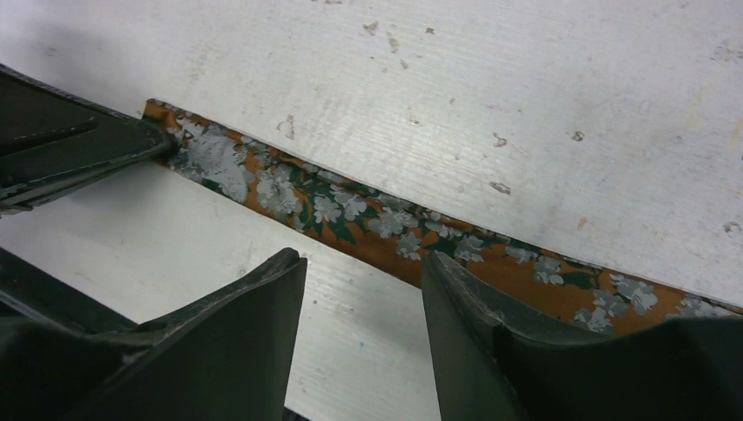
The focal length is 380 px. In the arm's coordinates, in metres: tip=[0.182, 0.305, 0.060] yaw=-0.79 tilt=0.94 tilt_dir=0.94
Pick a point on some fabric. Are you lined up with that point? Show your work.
Fabric: pixel (372, 225)
Going straight down, the gripper lands at: (383, 249)
Gap right in the picture ≈ -0.006 m
Gap up in the picture ≈ 0.013 m
Picture right, in the arm's axes = (cos(yaw), sin(yaw)) = (cos(-0.79), sin(-0.79)) = (0.704, -0.710)
Picture up, in the arm's axes = (-sin(yaw), cos(yaw)) = (0.710, 0.704)
Move = gap right × picture right + gap up × picture up = -0.006 × (0.704, -0.710) + 0.013 × (0.710, 0.704) = (0.005, 0.013) m
New position = tip + move = (0.182, 0.305) + (0.005, 0.013) = (0.187, 0.318) m
Length of the move = √(0.005² + 0.013²) = 0.014 m
Lined up (within 0.02 m)? 0.014 < 0.02, so yes
